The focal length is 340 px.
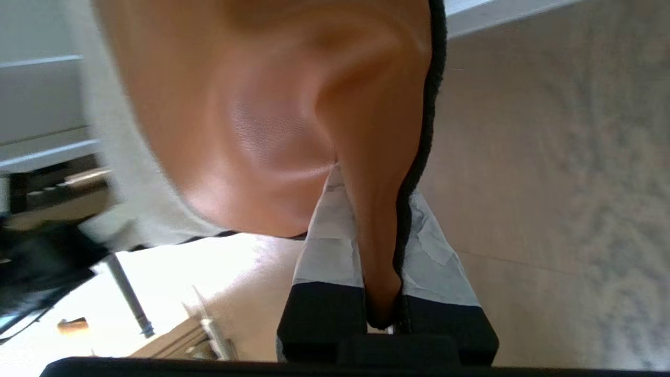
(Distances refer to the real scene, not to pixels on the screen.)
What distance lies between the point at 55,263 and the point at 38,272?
17 millimetres

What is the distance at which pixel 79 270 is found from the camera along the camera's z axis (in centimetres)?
34.5

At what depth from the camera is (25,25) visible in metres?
0.395

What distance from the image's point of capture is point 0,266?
1.094 ft

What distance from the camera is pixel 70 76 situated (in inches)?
17.22

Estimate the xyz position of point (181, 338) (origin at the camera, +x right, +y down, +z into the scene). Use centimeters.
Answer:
(-69.4, 66.6, 149.3)

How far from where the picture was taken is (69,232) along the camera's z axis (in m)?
0.343

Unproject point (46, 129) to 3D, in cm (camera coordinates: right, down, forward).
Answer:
(-37.8, -7.8, 43.4)

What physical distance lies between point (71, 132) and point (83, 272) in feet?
0.720

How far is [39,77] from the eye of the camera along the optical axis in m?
0.414

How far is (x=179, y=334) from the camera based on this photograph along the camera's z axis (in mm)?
1497

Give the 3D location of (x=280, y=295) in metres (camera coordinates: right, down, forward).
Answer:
(-0.129, 0.243, 0.774)

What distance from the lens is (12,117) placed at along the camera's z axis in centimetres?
40.4

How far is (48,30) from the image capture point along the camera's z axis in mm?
410
